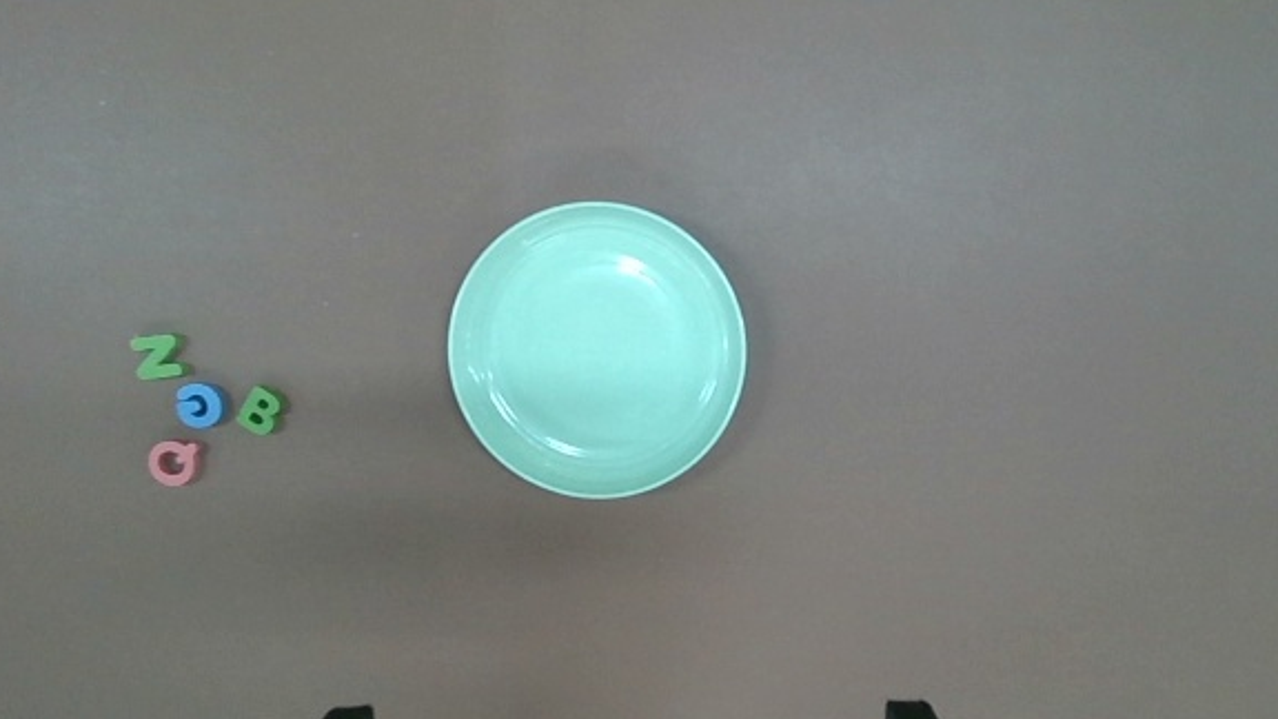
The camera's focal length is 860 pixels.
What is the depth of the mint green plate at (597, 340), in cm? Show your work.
Actual size: about 19.9 cm
Opposite edges: (596, 203), (596, 498)
Size in the image = 498 - 203 = 295 px
Depth = focal length * actual size / size in the image = 860 * 19.9 / 295 = 58.0 cm
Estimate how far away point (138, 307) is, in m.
0.592
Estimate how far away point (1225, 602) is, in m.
0.625
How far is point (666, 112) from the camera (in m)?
0.572
